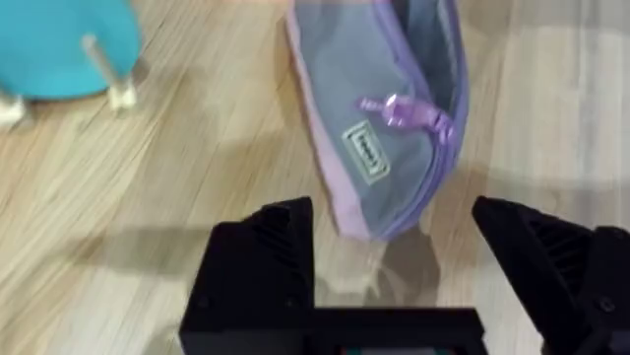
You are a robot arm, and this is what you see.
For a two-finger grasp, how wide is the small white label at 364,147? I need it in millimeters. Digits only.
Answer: 21
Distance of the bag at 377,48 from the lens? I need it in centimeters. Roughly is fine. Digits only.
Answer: 22
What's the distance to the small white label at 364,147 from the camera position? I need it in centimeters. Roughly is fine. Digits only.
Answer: 25
